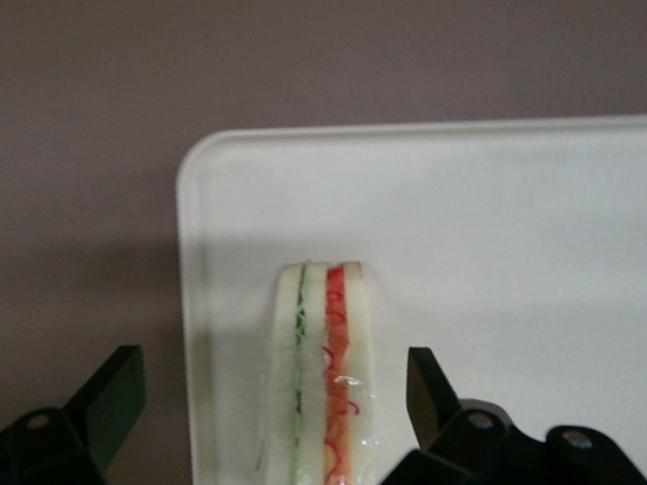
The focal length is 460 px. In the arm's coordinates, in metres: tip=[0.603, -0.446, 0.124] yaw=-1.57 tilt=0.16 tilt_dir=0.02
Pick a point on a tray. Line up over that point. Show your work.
Tray: at (519, 244)
Spot straight below the gripper: (292, 298)
Offset right in the picture ≈ 0.141 m
Offset up in the picture ≈ 0.028 m
Picture right, in the arm's axes = (cos(yaw), sin(yaw)) = (cos(-1.57), sin(-1.57)) = (0.001, -1.000)
Picture up, in the arm's axes = (-sin(yaw), cos(yaw)) = (1.000, 0.001)
Move = offset right × picture right + offset up × picture up = 0.141 × (0.001, -1.000) + 0.028 × (1.000, 0.001) = (0.028, -0.141) m
New position = tip + move = (0.603, -0.446) + (0.028, -0.141) = (0.631, -0.587) m
Length of the move = √(0.028² + (-0.141)²) = 0.144 m
Lined up to begin with (within 0.02 m)? 0.144 ≥ 0.02, so no
